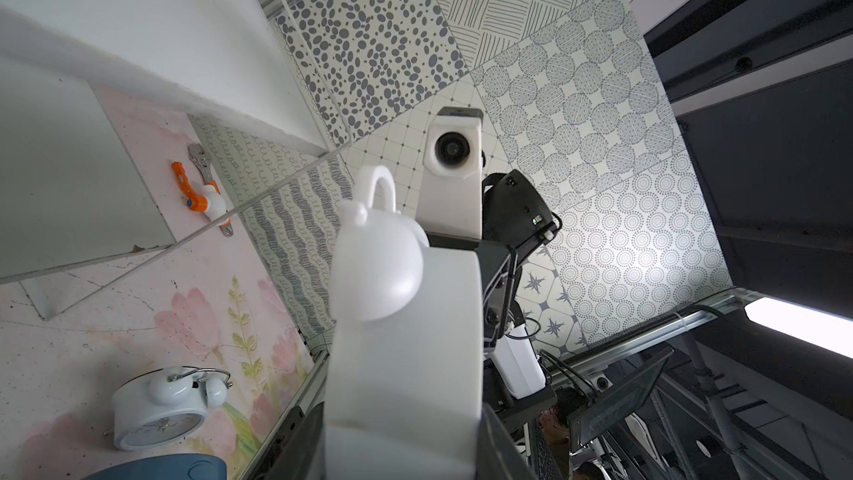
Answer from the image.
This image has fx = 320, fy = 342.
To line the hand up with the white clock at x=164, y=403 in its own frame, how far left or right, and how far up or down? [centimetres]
left by 22.9cm / down by 18.1cm

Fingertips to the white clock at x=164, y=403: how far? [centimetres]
32.8cm

